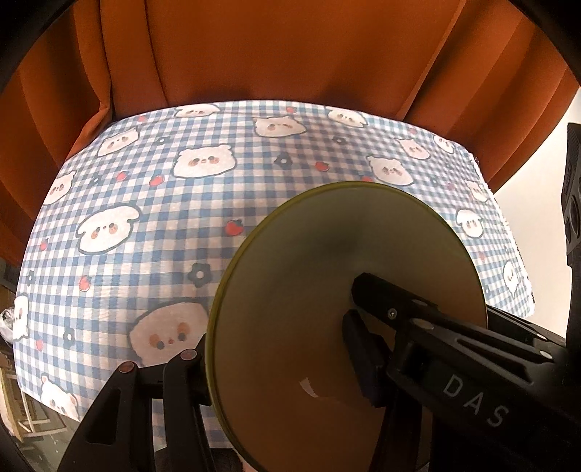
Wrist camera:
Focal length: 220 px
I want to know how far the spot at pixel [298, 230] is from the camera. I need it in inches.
That's 4 inches.
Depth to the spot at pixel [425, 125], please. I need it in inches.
Close to 20 inches.
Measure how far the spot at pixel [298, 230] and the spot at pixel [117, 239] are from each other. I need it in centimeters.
My estimate is 27 centimeters.
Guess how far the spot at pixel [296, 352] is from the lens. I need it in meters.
Its depth is about 0.10 meters.
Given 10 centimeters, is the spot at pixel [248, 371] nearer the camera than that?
yes
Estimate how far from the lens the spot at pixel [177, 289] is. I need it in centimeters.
22 centimeters from the camera.
